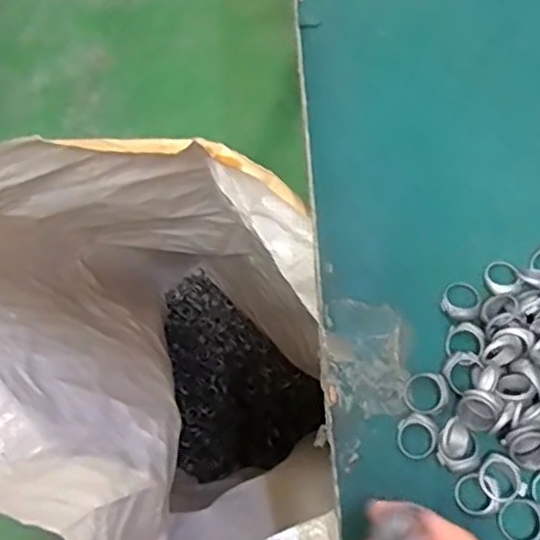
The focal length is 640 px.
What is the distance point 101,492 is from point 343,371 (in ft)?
0.56

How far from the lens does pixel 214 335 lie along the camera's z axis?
42.11 inches

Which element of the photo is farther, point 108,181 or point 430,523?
point 108,181

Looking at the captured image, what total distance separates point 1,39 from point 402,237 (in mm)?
1344

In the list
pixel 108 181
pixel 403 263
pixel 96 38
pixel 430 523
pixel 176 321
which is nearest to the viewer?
pixel 430 523

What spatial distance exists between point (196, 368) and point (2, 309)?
0.51 meters

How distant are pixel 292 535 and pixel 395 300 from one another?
186 mm

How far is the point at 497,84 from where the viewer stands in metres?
0.44

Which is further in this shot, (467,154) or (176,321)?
(176,321)

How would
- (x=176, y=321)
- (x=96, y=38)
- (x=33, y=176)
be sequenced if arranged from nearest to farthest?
(x=33, y=176), (x=176, y=321), (x=96, y=38)

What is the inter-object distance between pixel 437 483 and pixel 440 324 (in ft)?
0.28

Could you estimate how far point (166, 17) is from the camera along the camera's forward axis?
1364 millimetres

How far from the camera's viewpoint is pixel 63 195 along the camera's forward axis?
552mm

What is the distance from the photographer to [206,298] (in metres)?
1.11

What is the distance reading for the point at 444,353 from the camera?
0.37 meters

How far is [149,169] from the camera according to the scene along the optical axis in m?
0.54

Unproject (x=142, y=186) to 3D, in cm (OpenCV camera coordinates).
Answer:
(-11.4, -7.6, 57.7)

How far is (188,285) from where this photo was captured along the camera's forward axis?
3.699 ft

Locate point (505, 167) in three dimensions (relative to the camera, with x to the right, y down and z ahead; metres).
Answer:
(0.156, -0.068, 0.413)

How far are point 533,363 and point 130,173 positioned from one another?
0.35 metres

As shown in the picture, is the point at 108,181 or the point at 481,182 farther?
the point at 108,181

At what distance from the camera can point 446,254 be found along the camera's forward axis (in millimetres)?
396

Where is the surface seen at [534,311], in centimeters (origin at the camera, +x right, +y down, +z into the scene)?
(15.1, 2.3, 36.4)
